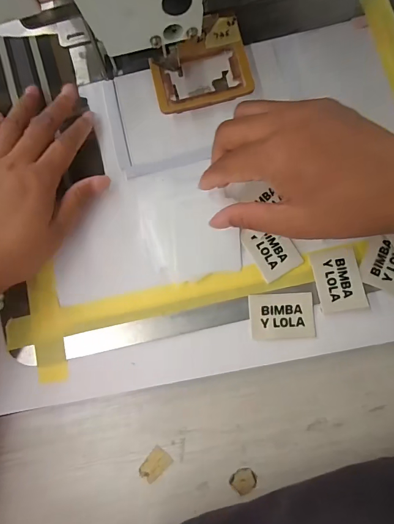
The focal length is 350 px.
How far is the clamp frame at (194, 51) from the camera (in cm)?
29.7
